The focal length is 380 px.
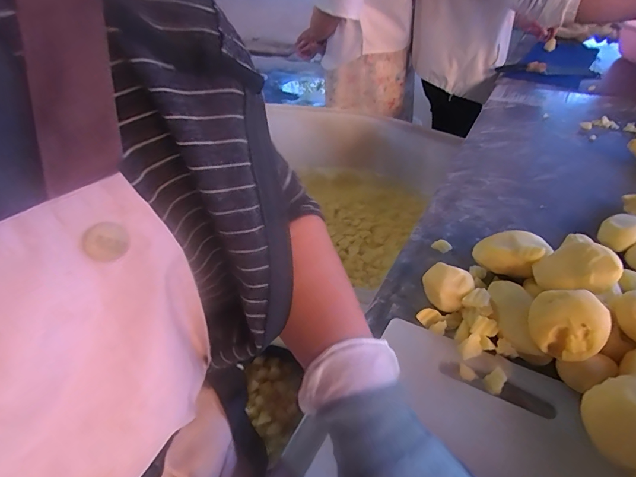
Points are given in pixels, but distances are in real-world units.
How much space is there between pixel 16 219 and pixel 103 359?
0.06 m

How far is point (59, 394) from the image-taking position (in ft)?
0.51

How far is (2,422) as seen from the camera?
0.14 meters

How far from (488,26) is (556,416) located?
93.4 cm

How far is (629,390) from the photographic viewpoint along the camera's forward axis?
0.29 m

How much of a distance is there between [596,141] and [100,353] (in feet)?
2.79

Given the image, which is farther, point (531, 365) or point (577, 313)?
point (531, 365)

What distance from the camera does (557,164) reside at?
26.00 inches

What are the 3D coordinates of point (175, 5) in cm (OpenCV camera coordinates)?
(-6.2, -10.3, 17.7)

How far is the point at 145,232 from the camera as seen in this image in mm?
175

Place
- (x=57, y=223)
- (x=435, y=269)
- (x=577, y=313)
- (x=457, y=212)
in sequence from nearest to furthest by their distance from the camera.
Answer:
(x=57, y=223)
(x=577, y=313)
(x=435, y=269)
(x=457, y=212)

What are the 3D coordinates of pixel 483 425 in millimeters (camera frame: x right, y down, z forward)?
(161, 181, 356)

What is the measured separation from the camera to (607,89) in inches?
36.54

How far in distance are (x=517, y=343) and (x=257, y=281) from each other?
312mm

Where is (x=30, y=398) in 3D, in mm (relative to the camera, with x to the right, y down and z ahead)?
(-102, 58, 150)

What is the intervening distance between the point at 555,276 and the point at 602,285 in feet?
0.15

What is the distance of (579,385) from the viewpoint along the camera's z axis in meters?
0.35

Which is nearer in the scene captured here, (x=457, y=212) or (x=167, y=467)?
(x=167, y=467)

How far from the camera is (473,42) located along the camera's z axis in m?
0.98

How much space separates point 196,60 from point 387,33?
109.9 cm

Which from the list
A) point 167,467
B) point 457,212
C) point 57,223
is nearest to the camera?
point 57,223

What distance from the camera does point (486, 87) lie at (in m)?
1.07

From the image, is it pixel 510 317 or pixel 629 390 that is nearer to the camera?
pixel 629 390
